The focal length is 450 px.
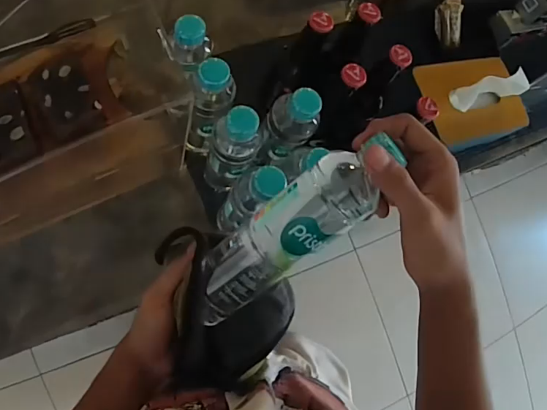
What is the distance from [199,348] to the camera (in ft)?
1.192

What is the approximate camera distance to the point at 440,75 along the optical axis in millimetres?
642

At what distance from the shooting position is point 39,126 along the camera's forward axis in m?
0.406

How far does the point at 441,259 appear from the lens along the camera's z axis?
0.306 metres

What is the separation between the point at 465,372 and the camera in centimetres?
33.9

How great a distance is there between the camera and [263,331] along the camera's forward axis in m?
0.357

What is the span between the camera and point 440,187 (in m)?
0.311

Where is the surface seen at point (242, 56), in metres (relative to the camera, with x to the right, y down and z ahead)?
(-0.041, -0.207, 0.597)

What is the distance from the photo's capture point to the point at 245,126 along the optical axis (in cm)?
43.0

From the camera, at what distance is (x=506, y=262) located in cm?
172.3
